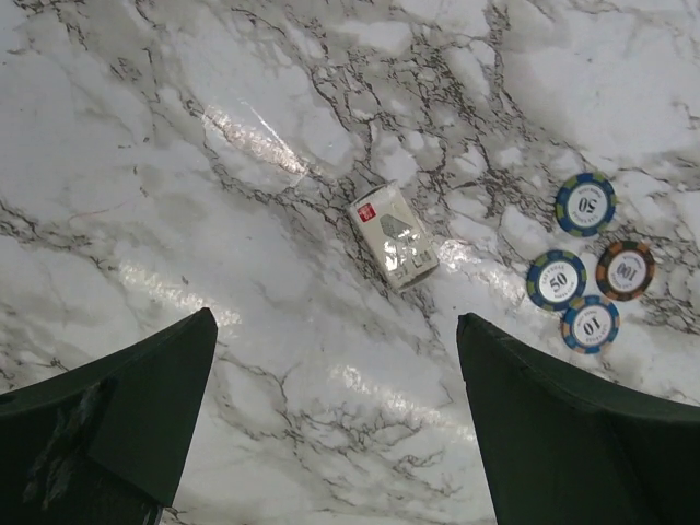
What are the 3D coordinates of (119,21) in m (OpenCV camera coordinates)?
(-0.122, -0.129, 0.222)

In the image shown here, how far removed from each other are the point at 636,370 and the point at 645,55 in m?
0.20

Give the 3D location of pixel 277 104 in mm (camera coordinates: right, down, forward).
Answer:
(-42, -91, 238)

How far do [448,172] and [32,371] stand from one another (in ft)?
0.89

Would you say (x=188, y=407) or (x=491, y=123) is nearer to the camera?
(x=188, y=407)

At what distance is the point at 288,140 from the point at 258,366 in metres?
0.14

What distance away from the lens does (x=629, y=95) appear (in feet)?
0.85

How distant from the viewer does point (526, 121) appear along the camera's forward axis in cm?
25.5

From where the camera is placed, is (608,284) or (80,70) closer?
(80,70)

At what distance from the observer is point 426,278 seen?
26.4 centimetres

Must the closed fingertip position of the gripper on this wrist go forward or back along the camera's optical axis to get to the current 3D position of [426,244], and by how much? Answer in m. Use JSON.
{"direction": "forward", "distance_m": 0.095}

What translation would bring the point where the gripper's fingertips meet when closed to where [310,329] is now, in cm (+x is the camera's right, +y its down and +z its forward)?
(-2.0, 1.9, 11.2)

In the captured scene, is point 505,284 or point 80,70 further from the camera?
point 505,284

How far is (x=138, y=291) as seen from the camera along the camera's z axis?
0.25 metres

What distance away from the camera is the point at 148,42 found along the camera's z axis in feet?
0.74

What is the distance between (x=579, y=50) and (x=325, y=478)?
12.14 inches

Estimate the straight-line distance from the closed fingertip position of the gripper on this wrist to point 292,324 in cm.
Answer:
11.6

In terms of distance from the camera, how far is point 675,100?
262 millimetres

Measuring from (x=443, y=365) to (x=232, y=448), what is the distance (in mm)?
144

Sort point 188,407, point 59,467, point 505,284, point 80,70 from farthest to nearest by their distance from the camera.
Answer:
1. point 505,284
2. point 80,70
3. point 188,407
4. point 59,467

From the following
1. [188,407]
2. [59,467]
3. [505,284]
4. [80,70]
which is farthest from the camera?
[505,284]

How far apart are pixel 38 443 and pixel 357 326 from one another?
0.672ft

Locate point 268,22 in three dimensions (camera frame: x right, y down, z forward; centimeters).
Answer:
(-4.6, -13.3, 23.0)

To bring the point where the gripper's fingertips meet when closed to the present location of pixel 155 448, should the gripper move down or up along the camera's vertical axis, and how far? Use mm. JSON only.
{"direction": "down", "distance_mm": 26}

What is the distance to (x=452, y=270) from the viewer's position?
265mm

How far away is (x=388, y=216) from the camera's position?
9.41 inches

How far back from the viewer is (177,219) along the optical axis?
0.24 m
